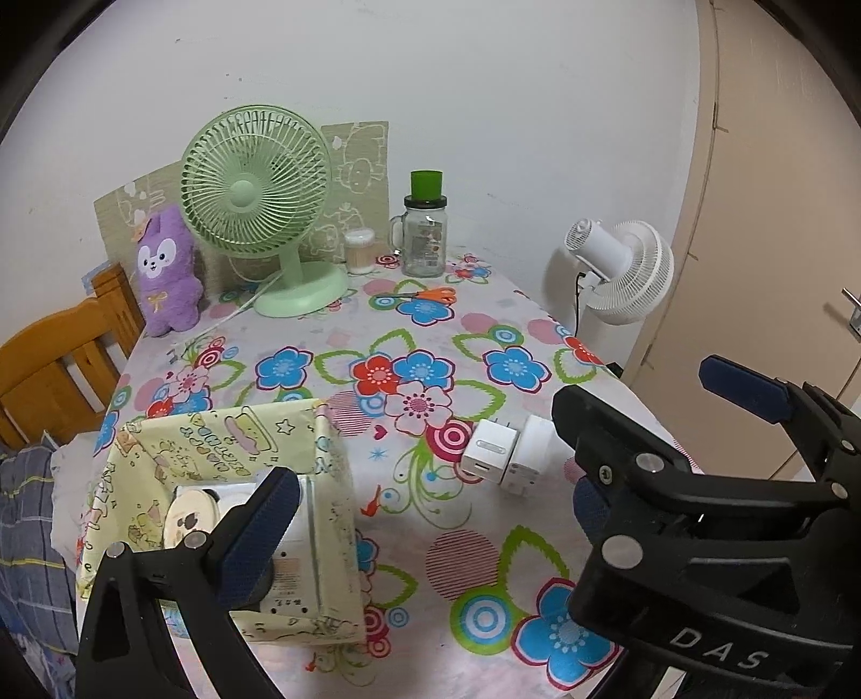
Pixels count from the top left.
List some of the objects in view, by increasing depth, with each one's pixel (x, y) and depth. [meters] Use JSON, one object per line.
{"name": "white box", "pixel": [293, 592], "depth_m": 0.176}
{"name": "cream round case", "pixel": [193, 509], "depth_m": 0.209}
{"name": "white power adapter", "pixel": [528, 460], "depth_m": 0.247}
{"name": "white power adapter", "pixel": [486, 456], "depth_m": 0.274}
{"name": "green desk fan", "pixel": [255, 179], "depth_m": 0.295}
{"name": "purple plush toy", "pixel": [171, 293], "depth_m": 0.410}
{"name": "glass mason jar mug", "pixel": [418, 234], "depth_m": 0.516}
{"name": "orange scissors", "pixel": [446, 295], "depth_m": 0.519}
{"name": "small lidded jar", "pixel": [359, 244], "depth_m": 0.545}
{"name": "white fan", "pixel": [632, 265], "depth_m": 0.658}

